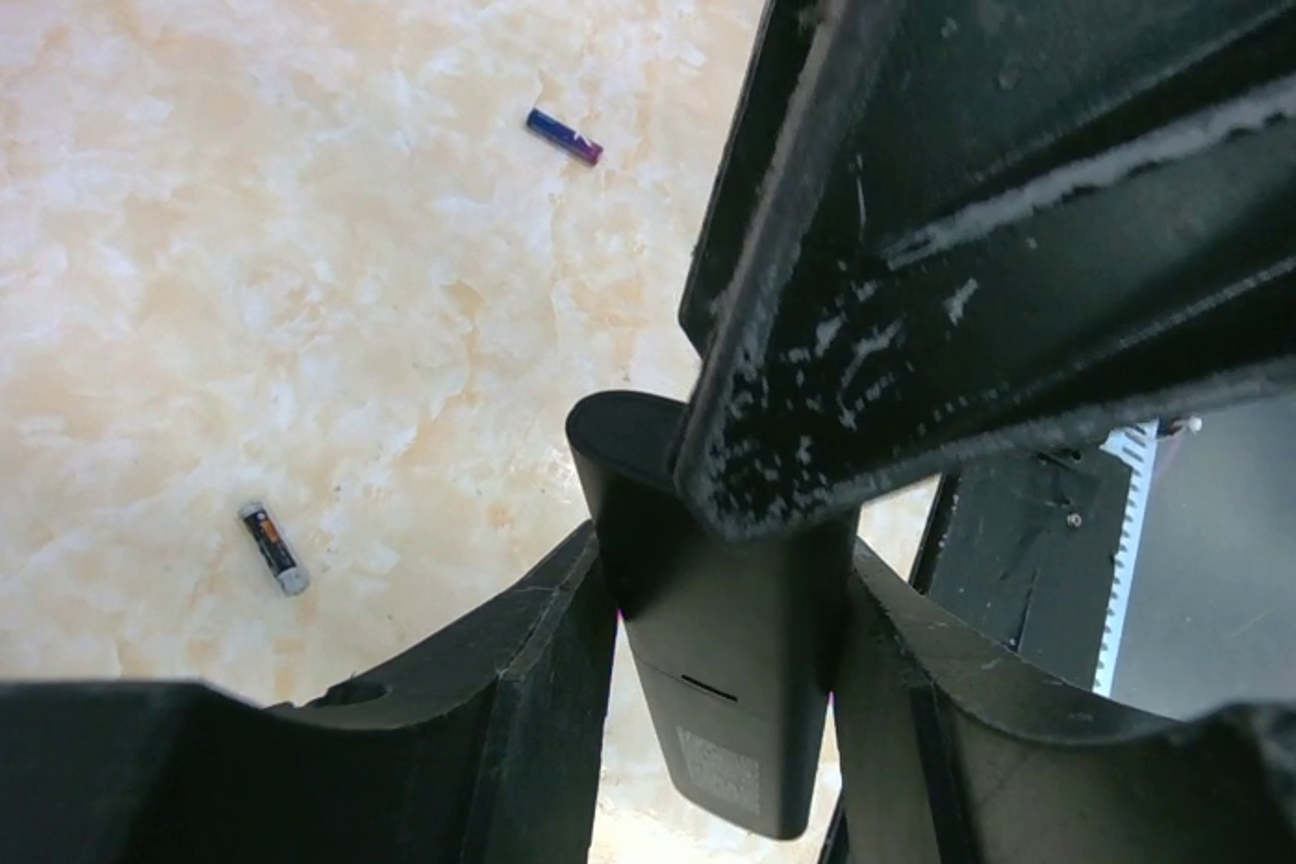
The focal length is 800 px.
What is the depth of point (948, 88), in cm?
6.2
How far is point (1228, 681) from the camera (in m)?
0.487
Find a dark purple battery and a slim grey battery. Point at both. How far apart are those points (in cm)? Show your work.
Dark purple battery: pixel (559, 134), depth ≈ 44.1 cm
Slim grey battery: pixel (286, 570), depth ≈ 33.4 cm
Offset across the image ≈ 24.3 cm
Depth offset = 44.1 − 33.4 = 10.7 cm
Total distance = √(offset across the image² + depth offset²) = √(24.3² + 10.7²) = 26.6 cm
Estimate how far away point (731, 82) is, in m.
0.500
